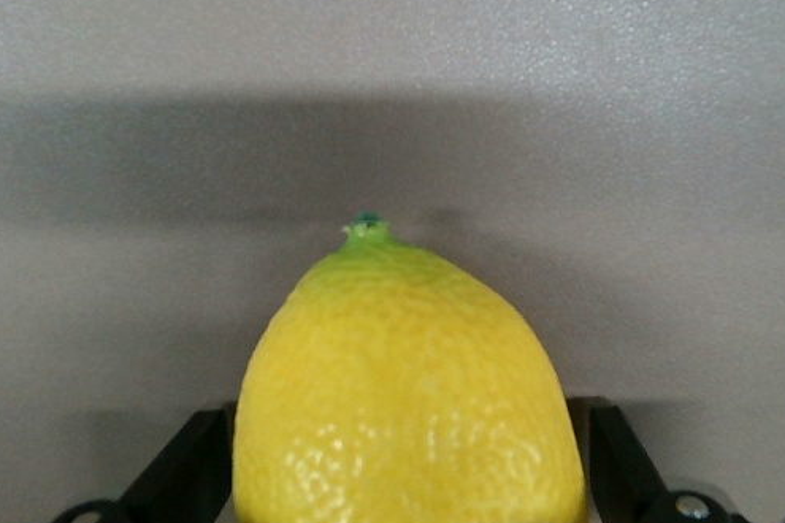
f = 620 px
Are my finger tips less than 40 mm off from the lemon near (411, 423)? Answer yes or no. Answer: No
